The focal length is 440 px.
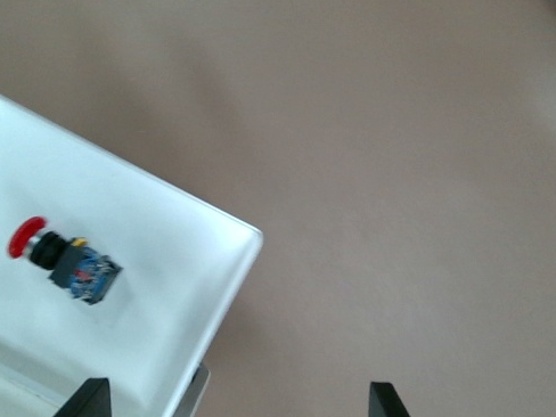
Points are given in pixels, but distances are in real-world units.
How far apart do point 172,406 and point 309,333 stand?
0.205 metres

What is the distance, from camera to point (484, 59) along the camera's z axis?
1.725ft

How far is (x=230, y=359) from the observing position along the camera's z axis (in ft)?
1.632

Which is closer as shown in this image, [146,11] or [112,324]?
[112,324]

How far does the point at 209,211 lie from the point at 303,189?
0.177m

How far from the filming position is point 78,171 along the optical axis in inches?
14.33

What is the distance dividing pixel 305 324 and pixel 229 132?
23.8 centimetres

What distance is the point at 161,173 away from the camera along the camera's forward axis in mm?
514

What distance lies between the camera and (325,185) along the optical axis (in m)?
0.514

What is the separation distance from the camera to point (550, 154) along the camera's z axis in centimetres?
51.7

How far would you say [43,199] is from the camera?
0.363m

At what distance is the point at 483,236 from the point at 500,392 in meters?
0.180

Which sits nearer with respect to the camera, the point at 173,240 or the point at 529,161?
the point at 173,240

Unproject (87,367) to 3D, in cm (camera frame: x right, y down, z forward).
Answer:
(-15.5, 12.9, 34.9)

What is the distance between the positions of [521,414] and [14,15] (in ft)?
2.476

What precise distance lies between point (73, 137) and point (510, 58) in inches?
19.10

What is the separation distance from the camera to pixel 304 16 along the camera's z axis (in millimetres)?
529

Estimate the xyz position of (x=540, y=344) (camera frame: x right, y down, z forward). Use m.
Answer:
(0.302, 0.157, 0.499)

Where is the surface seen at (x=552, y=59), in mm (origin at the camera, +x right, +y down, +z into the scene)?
(321, -174, 526)

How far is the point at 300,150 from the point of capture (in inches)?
20.34
